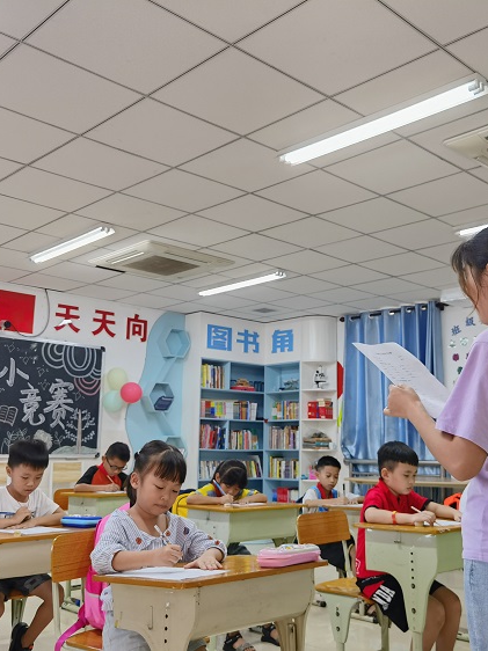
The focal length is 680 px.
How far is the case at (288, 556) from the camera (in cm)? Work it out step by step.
Edge pixels: (256, 560), (319, 550)
Real size: about 22.3 cm
Size in pixels = sqrt((319 - 256)^2 + (560 - 550)^2) = 64 px
Depth = focal length * real size / size in pixels = 680 * 22.3 / 64 = 236.9 cm
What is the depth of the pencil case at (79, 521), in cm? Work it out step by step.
Edge pixels: (61, 520), (99, 523)
Real size: about 18.0 cm
Size in pixels = sqrt((99 - 61)^2 + (523 - 520)^2) = 38 px
Depth = focal length * real size / size in pixels = 680 * 18.0 / 38 = 322.1 cm
